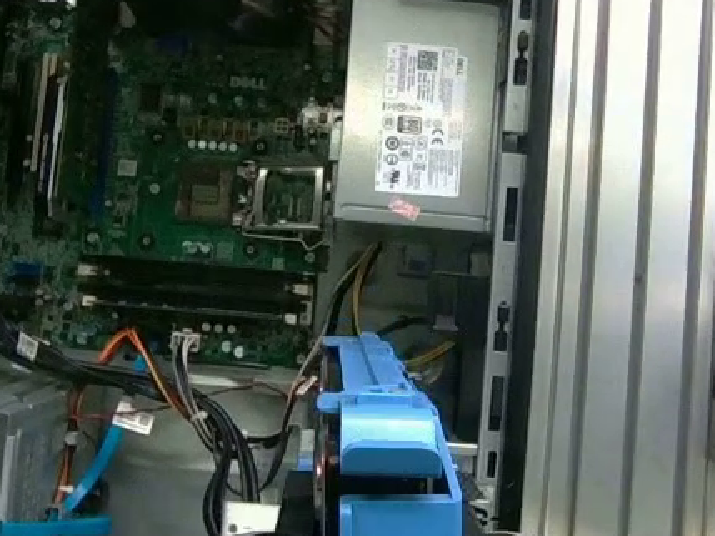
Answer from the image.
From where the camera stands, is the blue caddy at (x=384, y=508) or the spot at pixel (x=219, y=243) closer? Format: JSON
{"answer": "blue caddy at (x=384, y=508)"}
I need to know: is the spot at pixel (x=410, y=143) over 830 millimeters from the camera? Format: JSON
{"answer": false}
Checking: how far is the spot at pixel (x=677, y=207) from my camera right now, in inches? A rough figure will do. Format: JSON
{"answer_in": 20}
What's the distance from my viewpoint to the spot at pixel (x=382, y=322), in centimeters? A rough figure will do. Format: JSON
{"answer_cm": 48}
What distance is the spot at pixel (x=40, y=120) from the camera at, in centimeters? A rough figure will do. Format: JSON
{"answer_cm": 46}
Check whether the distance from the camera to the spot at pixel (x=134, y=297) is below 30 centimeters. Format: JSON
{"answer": false}
